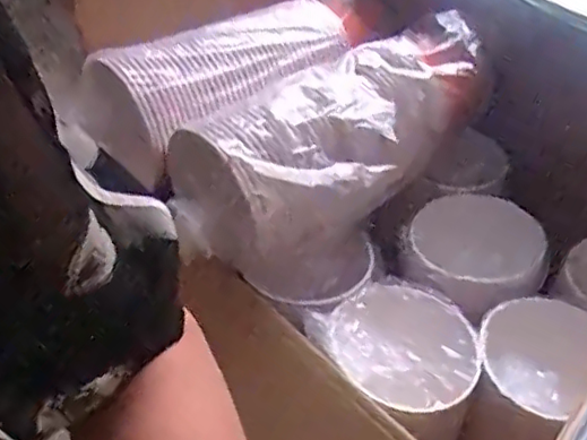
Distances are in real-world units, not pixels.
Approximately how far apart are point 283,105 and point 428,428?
0.362m

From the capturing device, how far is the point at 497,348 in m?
0.834

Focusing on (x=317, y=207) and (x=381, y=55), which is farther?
(x=381, y=55)

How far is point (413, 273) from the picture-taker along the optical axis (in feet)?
2.809

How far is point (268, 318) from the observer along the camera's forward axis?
74.9 cm

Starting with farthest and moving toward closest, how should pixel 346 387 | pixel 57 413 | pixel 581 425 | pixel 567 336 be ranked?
pixel 567 336 > pixel 346 387 > pixel 581 425 > pixel 57 413

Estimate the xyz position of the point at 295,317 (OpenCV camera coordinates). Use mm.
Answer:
(2, 104, 751)

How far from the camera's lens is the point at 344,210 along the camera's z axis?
0.774 meters

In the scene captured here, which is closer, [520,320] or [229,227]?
[229,227]

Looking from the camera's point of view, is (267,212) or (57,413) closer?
(57,413)

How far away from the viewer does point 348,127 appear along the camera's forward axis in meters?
0.769

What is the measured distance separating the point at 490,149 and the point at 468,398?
0.488 metres

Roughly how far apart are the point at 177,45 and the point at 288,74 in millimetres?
146

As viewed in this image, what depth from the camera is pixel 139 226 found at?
1.180 ft

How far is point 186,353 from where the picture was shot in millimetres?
368

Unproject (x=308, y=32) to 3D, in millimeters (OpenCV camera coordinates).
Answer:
(18, -226, 855)

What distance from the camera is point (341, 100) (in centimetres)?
77.7

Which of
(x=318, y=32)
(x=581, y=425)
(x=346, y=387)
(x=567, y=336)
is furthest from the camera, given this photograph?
(x=318, y=32)

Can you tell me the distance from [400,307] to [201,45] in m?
0.386

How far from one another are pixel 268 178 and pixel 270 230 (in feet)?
0.172

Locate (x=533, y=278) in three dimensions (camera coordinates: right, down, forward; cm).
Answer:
(28.0, 6.9, 82.1)

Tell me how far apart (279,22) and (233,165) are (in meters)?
0.263

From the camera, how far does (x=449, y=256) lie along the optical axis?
2.769 feet
